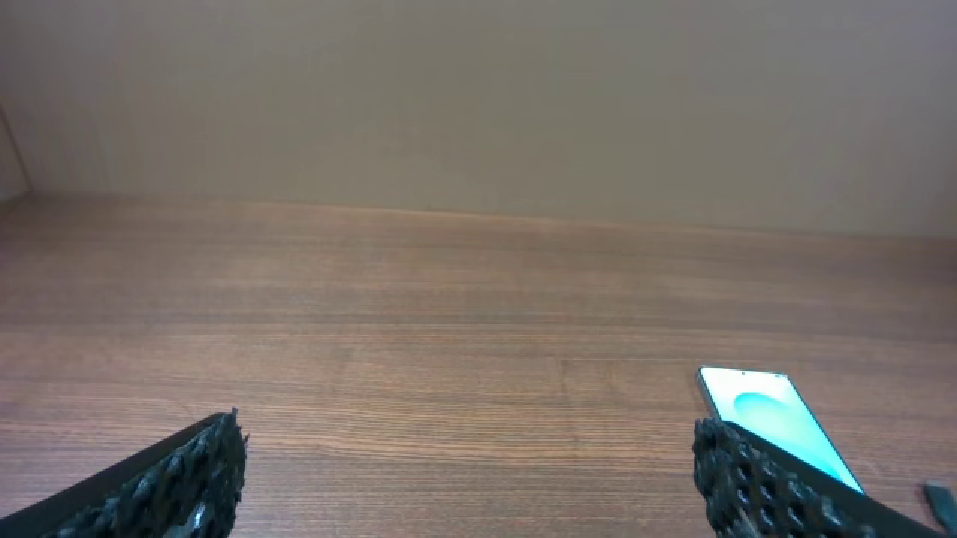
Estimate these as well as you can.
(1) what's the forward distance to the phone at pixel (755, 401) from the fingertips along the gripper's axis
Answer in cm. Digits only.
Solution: 20.1
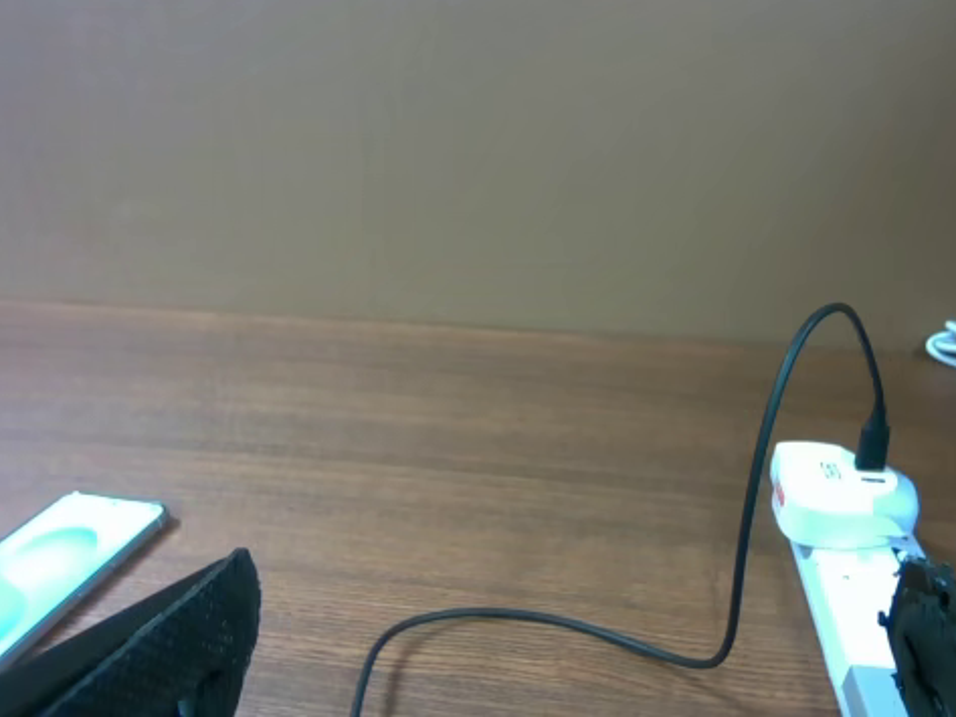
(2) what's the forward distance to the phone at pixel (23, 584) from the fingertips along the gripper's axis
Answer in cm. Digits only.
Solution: 16.9
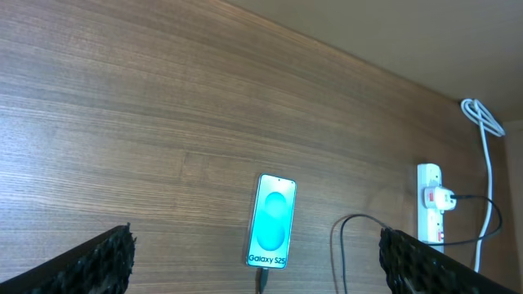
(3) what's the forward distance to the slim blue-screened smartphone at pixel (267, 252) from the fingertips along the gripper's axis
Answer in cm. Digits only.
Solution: 23.4
